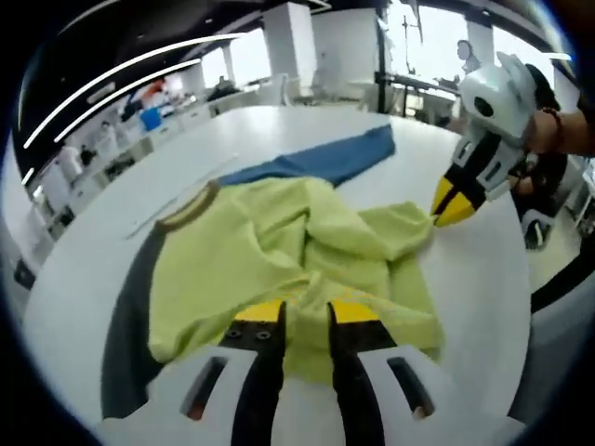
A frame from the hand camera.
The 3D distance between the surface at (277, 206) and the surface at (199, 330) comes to 17 centimeters.
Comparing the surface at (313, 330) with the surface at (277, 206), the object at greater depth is the surface at (277, 206).
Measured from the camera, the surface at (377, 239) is 17 centimeters away.
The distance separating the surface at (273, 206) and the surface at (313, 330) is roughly 16 centimeters.
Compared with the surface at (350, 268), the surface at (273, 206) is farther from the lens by 8 centimeters.
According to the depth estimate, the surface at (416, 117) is 184 centimeters from the camera.
